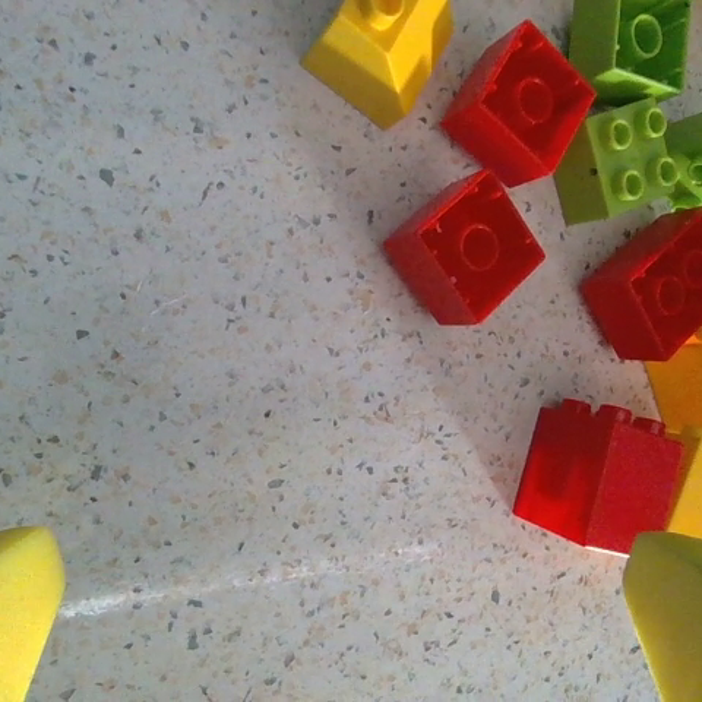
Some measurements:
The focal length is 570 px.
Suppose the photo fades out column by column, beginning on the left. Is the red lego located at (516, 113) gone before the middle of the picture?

no

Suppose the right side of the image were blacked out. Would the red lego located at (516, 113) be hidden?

yes

